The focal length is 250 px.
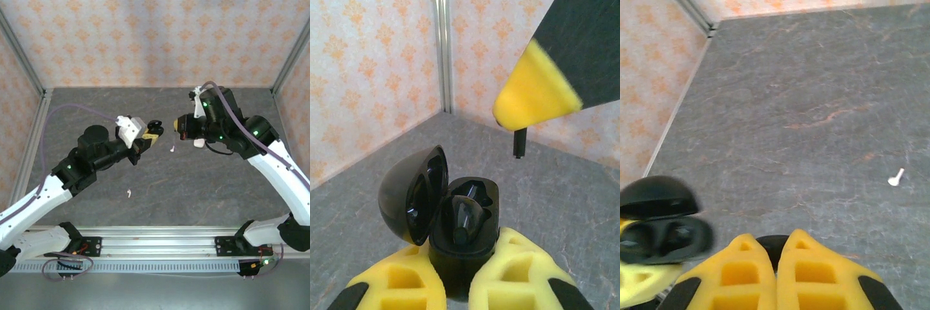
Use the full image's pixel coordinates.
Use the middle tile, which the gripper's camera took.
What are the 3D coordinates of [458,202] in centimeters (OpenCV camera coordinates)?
(-0.2, 1.4, 7.6)

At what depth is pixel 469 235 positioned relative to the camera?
7.0 cm

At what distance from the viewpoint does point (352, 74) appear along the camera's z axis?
0.60 metres

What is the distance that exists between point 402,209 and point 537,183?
57.1 cm

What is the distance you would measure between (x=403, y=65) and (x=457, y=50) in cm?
18.9

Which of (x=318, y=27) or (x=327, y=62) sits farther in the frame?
(x=327, y=62)

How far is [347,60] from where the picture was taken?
583 millimetres

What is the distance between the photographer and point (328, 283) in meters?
0.41

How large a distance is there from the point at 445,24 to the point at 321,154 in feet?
1.69

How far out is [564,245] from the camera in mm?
470

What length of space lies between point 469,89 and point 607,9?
783 mm

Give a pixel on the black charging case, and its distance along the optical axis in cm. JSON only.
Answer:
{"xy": [466, 225], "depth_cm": 7.0}

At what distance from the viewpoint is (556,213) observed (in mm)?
531

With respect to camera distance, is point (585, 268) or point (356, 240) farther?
point (356, 240)

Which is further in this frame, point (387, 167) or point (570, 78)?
point (387, 167)

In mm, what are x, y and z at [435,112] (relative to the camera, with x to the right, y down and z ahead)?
(-105, -153, 903)

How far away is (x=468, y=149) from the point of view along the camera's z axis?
0.72m

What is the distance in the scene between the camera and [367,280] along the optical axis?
0.207 ft
